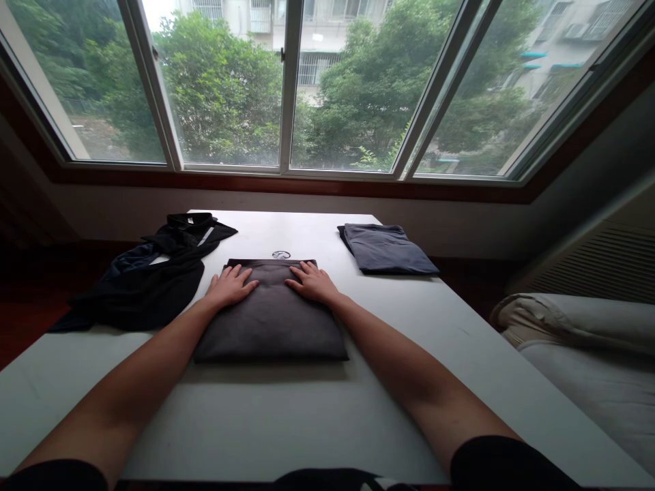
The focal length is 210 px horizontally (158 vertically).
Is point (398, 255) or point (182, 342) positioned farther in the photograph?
point (398, 255)

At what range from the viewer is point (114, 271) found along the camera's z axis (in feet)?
1.51

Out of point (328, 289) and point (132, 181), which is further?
point (132, 181)

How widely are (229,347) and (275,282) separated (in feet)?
0.72

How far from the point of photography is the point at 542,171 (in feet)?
5.48

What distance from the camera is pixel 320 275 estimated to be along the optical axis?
1.817 feet

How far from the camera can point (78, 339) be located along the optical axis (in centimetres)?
31.9

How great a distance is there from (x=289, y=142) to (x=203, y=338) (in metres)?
1.27

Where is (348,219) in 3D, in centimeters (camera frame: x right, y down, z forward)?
(8.9, -16.1, 104.4)

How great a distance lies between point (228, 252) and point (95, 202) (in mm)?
1592

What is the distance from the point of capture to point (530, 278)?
77.85 inches

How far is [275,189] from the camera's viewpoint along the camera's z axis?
1.49 m

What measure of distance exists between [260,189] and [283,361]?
1.43 meters

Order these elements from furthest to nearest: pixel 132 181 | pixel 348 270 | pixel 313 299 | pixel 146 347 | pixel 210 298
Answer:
pixel 132 181 → pixel 348 270 → pixel 313 299 → pixel 210 298 → pixel 146 347

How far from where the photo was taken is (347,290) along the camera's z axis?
1.981 ft

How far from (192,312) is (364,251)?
1.785ft

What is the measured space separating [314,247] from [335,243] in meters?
0.09

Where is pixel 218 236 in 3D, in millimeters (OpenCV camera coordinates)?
(-399, -47, 716)

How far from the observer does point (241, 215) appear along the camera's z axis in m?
0.92

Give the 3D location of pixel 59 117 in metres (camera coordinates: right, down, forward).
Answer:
(-1.626, -1.053, 0.962)

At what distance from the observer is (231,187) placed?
1.38m

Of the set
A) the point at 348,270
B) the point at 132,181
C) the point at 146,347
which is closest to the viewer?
the point at 146,347

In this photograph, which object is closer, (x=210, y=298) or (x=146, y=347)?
(x=146, y=347)
